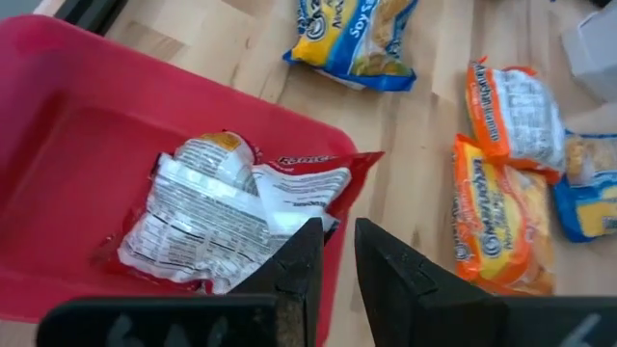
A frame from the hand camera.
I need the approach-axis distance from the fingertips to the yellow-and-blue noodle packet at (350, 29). 179 mm forward.
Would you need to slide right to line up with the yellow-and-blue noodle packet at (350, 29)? yes
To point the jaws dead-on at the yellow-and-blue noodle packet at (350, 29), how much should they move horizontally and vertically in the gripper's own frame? 21 mm right, 81 mm up.
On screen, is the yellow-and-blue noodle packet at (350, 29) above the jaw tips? Yes.
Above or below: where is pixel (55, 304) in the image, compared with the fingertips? Below.
